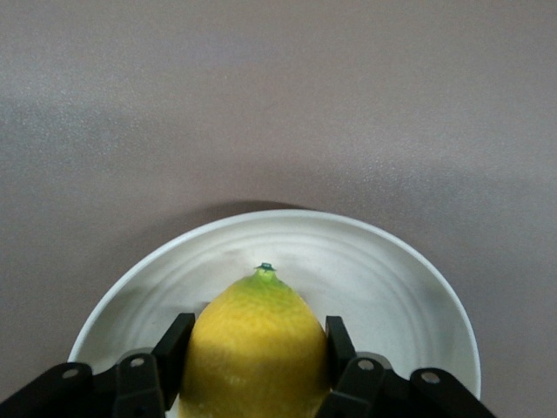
Find which of the spot at pixel [478, 189] and the spot at pixel [376, 229] lies farther from the camera.

spot at pixel [478, 189]

what depth is the lemon @ [254, 344] at
(in centimeters)

11.9

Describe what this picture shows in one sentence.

A black two-fingered gripper is positioned around a yellow lemon with a greenish tip, over a white round dish on a plain grey surface.

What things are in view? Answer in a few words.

Lemon, white dish, black gripper fingers, grey surface.

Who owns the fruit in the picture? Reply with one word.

Unknown

